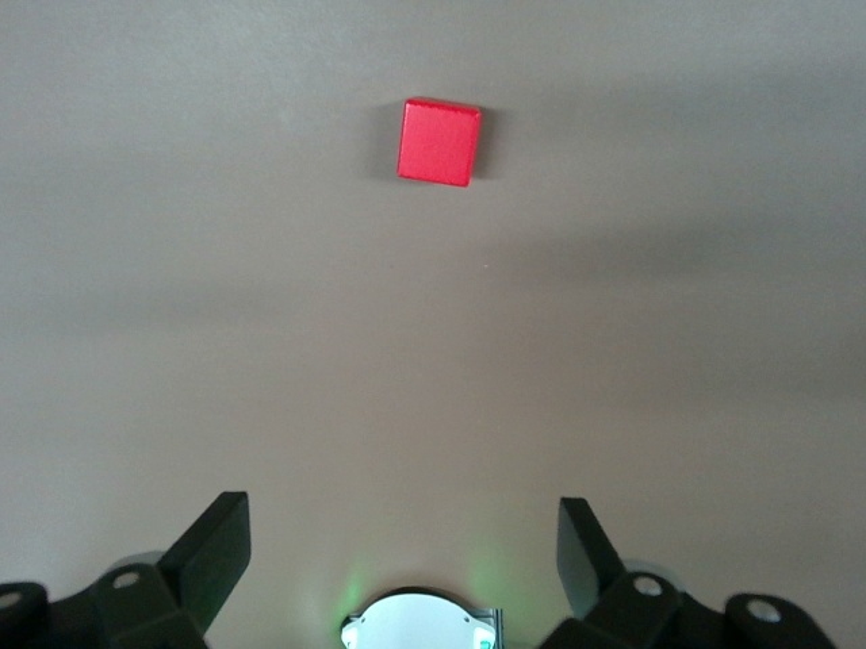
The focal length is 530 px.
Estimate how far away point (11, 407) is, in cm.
53.5
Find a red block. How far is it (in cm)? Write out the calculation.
Position in the image: (440, 129)
Edge pixels: (431, 182), (444, 102)
Size in the image = √((444 − 431)² + (182 − 102)²) = 81 px
Physical size ≈ 5.2 cm
Distance from the camera = focal length × physical size / size in the image = 530 × 5.2 / 81 = 34.0 cm
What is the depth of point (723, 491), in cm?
52.9
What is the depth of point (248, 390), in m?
0.508
